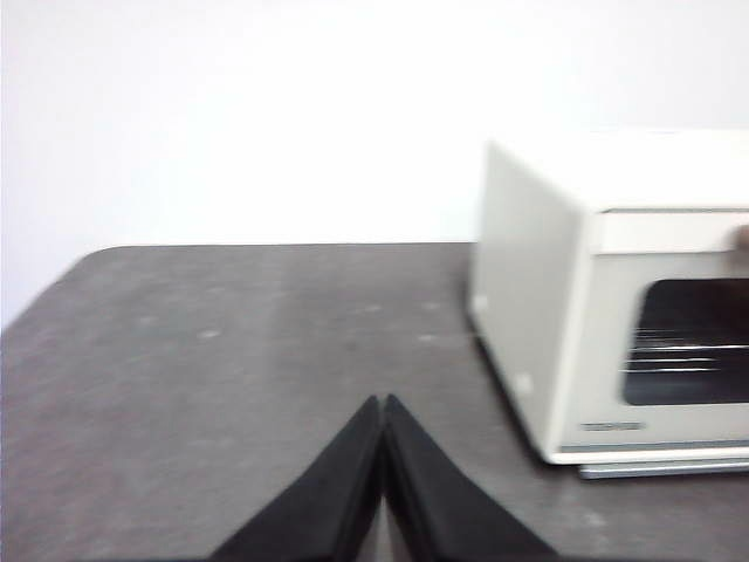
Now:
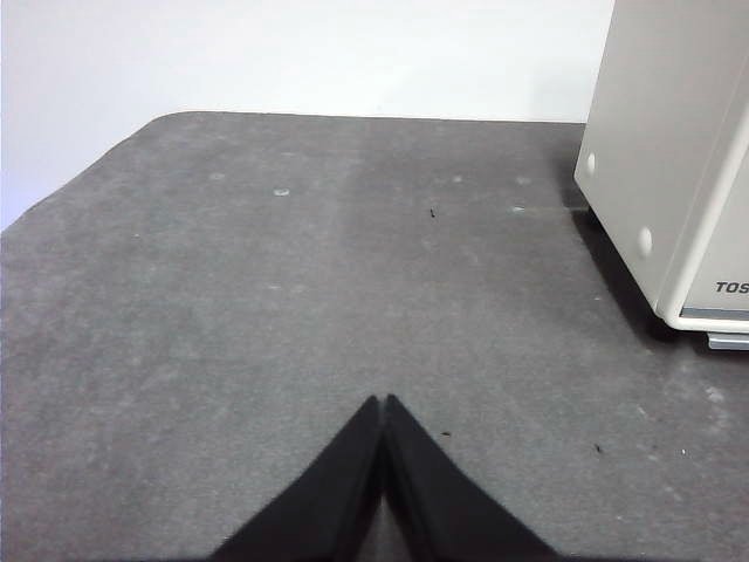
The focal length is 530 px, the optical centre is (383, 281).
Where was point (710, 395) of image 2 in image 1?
[590, 520]
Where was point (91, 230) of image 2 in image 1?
[21, 391]
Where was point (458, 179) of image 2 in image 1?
[373, 308]
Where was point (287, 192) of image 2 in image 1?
[215, 333]
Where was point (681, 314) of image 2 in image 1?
[559, 450]
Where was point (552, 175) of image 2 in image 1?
[456, 299]
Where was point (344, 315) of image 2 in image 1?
[273, 468]
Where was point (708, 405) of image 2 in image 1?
[589, 531]
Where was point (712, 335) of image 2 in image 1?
[586, 466]
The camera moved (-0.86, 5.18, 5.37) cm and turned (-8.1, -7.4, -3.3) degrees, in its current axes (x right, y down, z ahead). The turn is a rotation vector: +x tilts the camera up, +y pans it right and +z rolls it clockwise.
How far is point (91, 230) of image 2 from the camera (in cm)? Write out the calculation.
In image 1: (21, 391)
Lens distortion: small
Without the rotation = (21, 391) rotated by (8.1, 7.4, 3.3) degrees = (115, 292)
Parallax in y = 292 - 230 = 62 px
Pixels from centre = 292 - 281 = 11 px
Depth = (focal length · move down - pixels from centre · move ahead) / parallax = (530 · 5.18 - 11 · 5.37) / 62 = (2745.4 - 59.07) / 62 = 2686.33 / 62 = 43.3 cm
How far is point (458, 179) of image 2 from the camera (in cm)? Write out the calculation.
In image 1: (373, 308)
Lens distortion: small
Without the rotation = (373, 308) rotated by (8.1, 7.4, 3.3) degrees = (442, 234)
Parallax in y = 234 - 179 = 55 px
Pixels from centre = 234 - 281 = -47 px
Depth = (focal length · move down - pixels from centre · move ahead) / parallax = (530 · 5.18 - (-47) · 5.37) / 55 = (2745.4 - (-252.39)) / 55 = 2997.79 / 55 = 54.5 cm
